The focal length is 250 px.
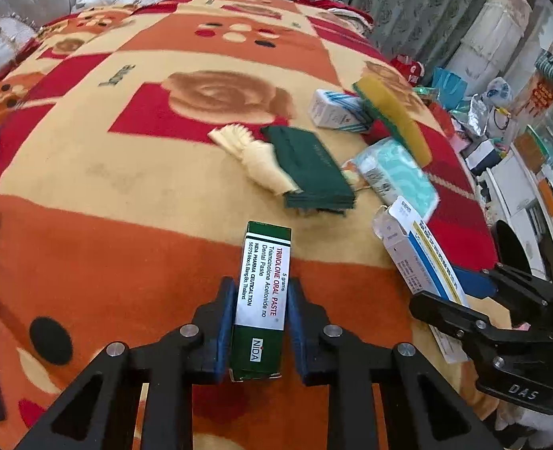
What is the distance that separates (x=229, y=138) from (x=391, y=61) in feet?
7.36

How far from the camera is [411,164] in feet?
0.62

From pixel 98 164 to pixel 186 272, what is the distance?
0.369ft

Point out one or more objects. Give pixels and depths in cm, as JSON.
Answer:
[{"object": "patterned blanket", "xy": [124, 245], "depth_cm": 12.5}]

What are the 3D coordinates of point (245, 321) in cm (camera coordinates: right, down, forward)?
(-1.3, 4.3, 10.2)

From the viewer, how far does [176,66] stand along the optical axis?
23.1 cm

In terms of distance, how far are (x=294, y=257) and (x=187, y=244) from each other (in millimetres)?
65

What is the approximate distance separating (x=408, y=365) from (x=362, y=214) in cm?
13.7

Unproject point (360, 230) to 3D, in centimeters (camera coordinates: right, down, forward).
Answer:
(6.3, 0.4, 17.6)

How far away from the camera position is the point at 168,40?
0.878 ft

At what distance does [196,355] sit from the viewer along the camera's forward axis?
2.70 inches

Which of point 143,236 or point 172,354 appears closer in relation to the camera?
point 172,354

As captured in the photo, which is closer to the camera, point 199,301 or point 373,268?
point 199,301

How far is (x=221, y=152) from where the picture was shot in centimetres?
17.9

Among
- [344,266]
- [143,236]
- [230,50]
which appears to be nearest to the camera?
[143,236]

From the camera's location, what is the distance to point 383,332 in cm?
14.1

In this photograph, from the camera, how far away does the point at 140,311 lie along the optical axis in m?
0.11

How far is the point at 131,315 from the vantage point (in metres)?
0.11
